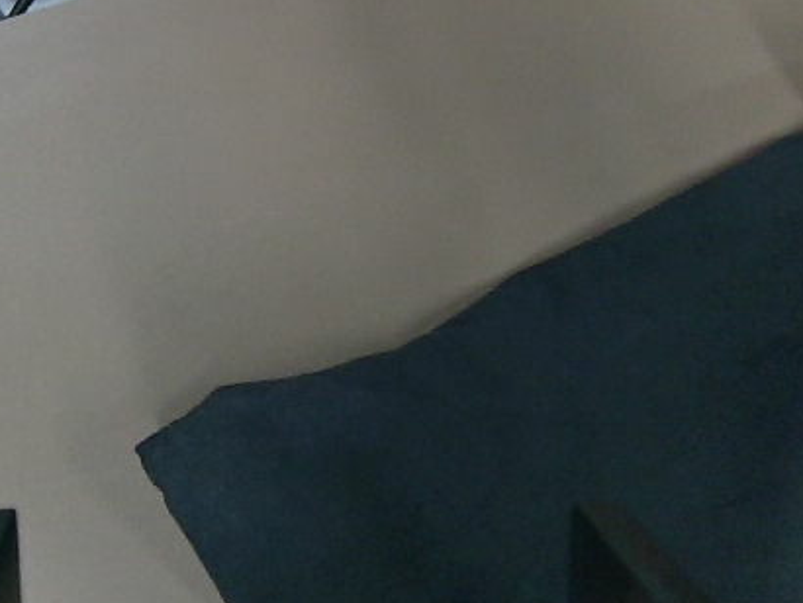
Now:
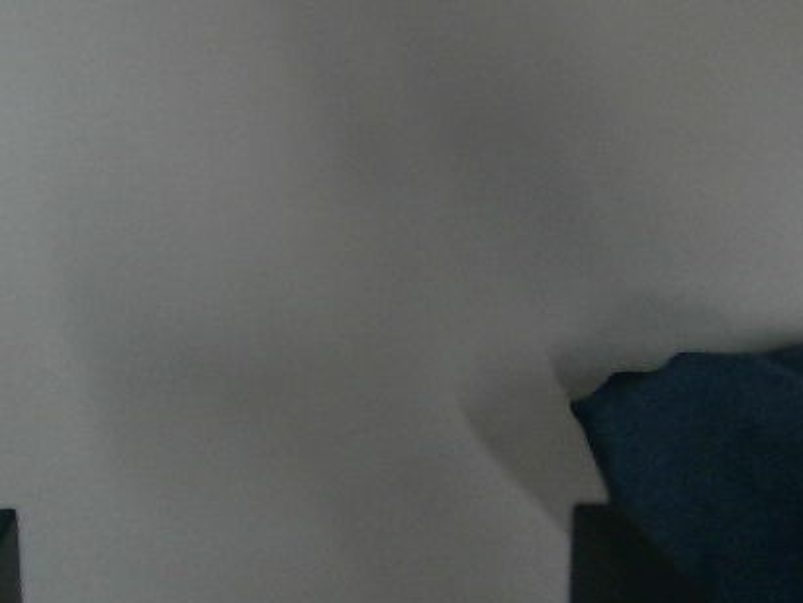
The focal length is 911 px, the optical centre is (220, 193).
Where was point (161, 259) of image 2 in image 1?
[165, 407]
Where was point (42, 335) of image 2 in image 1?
[44, 486]
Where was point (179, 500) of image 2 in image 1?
out of view
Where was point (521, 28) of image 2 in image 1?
[539, 165]
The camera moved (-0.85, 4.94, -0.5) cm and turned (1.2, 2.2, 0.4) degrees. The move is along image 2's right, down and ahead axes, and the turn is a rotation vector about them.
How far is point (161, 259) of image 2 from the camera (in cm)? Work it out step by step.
Match in image 1: (165, 407)
Lens distortion: small
Corrected for the turn = (165, 407) rotated by (-1.2, -2.2, -0.4) degrees = (131, 428)
Disparity in y = 428 − 259 = 169 px
Pixels from centre = 428 − 193 = 235 px
Depth = (focal length × move down − pixels from centre × move ahead) ÷ disparity = (911 × 4.94 − 235 × (-0.5)) ÷ 169 = (4500.34 − (-117.5)) ÷ 169 = 4617.84 ÷ 169 = 27.3 cm
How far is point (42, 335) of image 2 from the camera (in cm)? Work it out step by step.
Match in image 1: (44, 486)
Lens distortion: small
Corrected for the turn = (44, 486) rotated by (-1.2, -2.2, -0.4) degrees = (8, 511)
Disparity in y = 511 − 335 = 176 px
Pixels from centre = 511 − 193 = 318 px
Depth = (focal length × move down − pixels from centre × move ahead) ÷ disparity = (911 × 4.94 − 318 × (-0.5)) ÷ 176 = (4500.34 − (-159)) ÷ 176 = 4659.34 ÷ 176 = 26.5 cm
